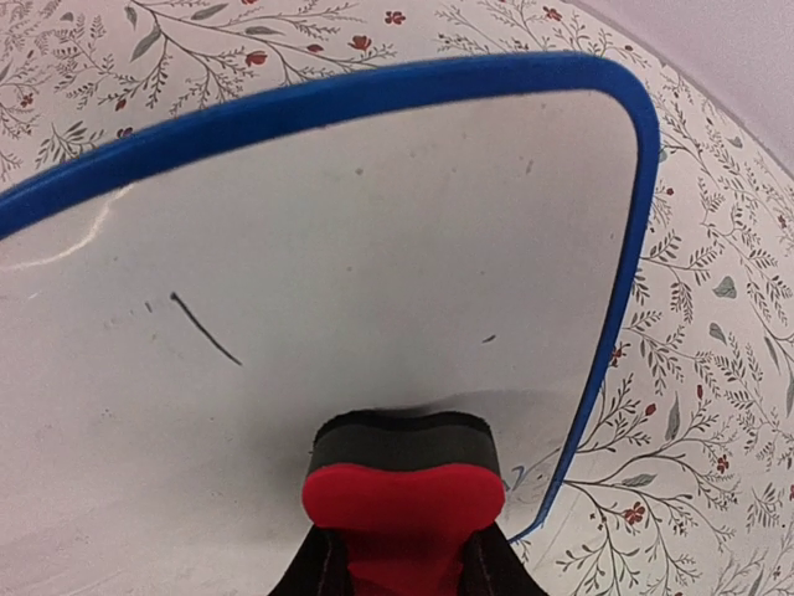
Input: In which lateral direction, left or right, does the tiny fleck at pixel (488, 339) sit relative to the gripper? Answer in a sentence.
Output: To reach the tiny fleck at pixel (488, 339), the hand has to go right.
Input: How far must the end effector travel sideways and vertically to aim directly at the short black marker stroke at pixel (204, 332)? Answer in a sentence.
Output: To point right at the short black marker stroke at pixel (204, 332), I need to shift 32 mm left and 55 mm up.
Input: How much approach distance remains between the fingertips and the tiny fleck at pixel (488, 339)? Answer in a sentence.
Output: To be level with the tiny fleck at pixel (488, 339), the gripper must still advance 7 mm.
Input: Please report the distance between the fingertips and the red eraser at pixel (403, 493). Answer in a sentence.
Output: Distance from the claw tips to the red eraser at pixel (403, 493) is estimated at 29 mm.
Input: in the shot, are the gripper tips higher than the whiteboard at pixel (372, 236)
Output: No.
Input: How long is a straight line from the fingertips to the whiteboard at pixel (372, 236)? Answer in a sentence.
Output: The straight-line distance between the gripper tips and the whiteboard at pixel (372, 236) is 69 mm.
